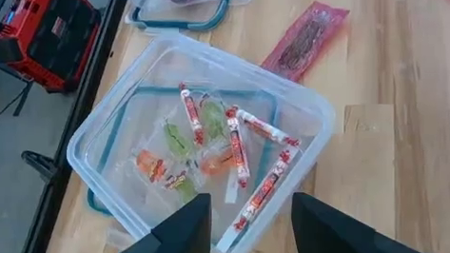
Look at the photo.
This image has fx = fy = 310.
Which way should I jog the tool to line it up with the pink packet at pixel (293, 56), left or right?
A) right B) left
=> A) right
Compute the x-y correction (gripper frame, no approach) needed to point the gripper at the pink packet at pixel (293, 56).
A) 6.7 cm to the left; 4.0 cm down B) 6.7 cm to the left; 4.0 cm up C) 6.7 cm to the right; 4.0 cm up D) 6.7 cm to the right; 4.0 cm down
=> C) 6.7 cm to the right; 4.0 cm up
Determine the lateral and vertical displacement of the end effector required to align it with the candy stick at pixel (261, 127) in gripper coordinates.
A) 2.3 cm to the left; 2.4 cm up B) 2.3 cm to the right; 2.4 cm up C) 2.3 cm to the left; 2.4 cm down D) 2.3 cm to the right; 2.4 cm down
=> D) 2.3 cm to the right; 2.4 cm down
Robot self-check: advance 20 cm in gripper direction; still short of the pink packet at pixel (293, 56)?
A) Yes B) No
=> A) Yes
